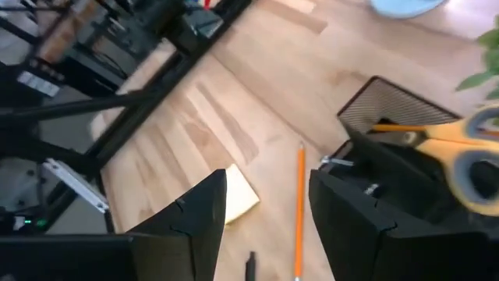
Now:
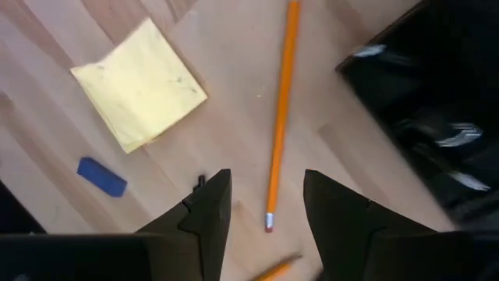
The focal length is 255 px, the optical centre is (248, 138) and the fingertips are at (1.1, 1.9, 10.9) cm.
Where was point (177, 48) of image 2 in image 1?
[246, 176]
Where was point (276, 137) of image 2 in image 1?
[298, 223]
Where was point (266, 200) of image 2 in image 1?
[294, 269]
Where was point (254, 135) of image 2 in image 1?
[285, 224]
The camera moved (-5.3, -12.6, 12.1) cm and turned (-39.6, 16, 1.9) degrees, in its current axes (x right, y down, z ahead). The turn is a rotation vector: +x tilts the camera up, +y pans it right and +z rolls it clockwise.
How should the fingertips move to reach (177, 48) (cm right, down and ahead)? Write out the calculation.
In image 1: (246, 176)
Lens distortion: small
Without the rotation = (246, 176) rotated by (39.6, -16, -1.9) degrees = (161, -19)
Shift in y = -19 − 48 = -67 px
Pixels from centre = -19 − 138 = -157 px
Depth = (focal length × move down − pixels from centre × move ahead) / shift = (255 × (-12.6) − (-157) × 12.1) / (-67) = (-3213 − (-1899.7)) / (-67) = -1313.3 / (-67) = 19.6 cm
Right of the camera = (x − centre x) × depth / focal length = (177 − 248) × 19.6 / 255 = -5.5 cm
Down from the camera = (y − centre y) × depth / focal length = (48 − 138) × 19.6 / 255 = -6.9 cm
Offset = (right, down, depth) − fingertips = (-5.5, -6.9, 19.6) − (1.1, 1.9, 10.9) = (-6.6, -8.8, 8.7) cm
If I closed now, would that point be between the fingertips? no
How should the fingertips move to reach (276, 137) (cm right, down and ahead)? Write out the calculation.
In image 1: (298, 223)
Lens distortion: small
Without the rotation = (298, 223) rotated by (39.6, -16, -1.9) degrees = (223, 38)
Shift in y = 38 − 137 = -99 px
Pixels from centre = 38 − 138 = -100 px
Depth = (focal length × move down − pixels from centre × move ahead) / shift = (255 × (-12.6) − (-100) × 12.1) / (-99) = (-3213 − (-1210)) / (-99) = -2003 / (-99) = 20.2 cm
Right of the camera = (x − centre x) × depth / focal length = (276 − 248) × 20.2 / 255 = 2.2 cm
Down from the camera = (y − centre y) × depth / focal length = (137 − 138) × 20.2 / 255 = -0.1 cm
Offset = (right, down, depth) − fingertips = (2.2, -0.1, 20.2) − (1.1, 1.9, 10.9) = (1.1, -2.0, 9.3) cm
If I closed now, would that point be between the fingertips? no
